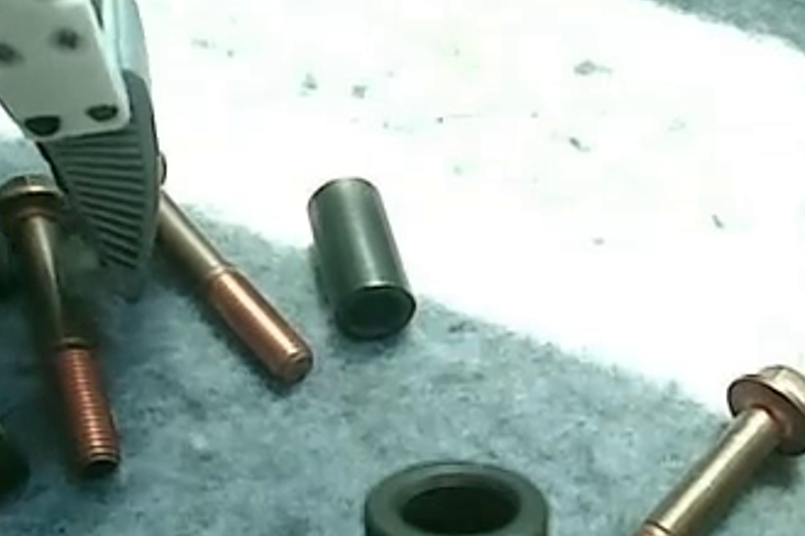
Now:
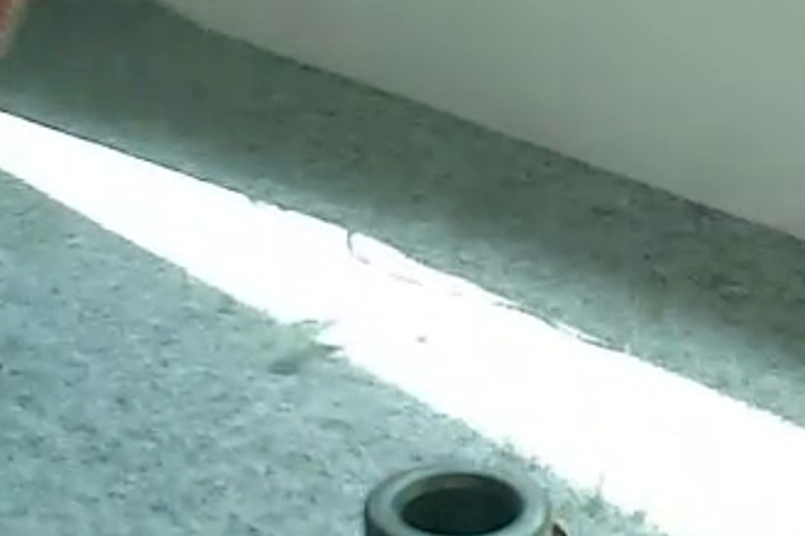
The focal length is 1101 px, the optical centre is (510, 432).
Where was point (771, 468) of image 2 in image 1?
[506, 18]
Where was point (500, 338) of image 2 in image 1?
out of view
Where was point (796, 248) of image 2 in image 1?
out of view
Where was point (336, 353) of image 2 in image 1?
out of view
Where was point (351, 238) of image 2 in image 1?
out of view
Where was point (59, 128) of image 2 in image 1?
out of view
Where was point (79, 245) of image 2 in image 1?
out of view
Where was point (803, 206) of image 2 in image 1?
out of view
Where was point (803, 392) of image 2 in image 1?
out of view
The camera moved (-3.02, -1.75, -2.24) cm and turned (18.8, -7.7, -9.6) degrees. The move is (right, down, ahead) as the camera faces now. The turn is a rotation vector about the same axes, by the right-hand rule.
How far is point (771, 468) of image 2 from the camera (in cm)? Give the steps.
Same point in image 1: (506, 18)
Lens distortion: small
Without the rotation = (506, 18) rotated by (-18.8, 7.7, 9.6) degrees = (687, 411)
Disparity in x = 687 - 771 = -84 px
Pixels from centre = 687 - 510 = 177 px
Depth = (focal length * move right - pixels from centre * move ahead) / disparity = (1101 * (-3.02) - 177 * (-2.24)) / (-84) = (-3325.02 - (-396.48)) / (-84) = -2928.54 / (-84) = 34.9 cm
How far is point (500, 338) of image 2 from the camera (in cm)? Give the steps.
Same point in image 1: out of view, so can't triangulate
Depth ≈ 40.2 cm
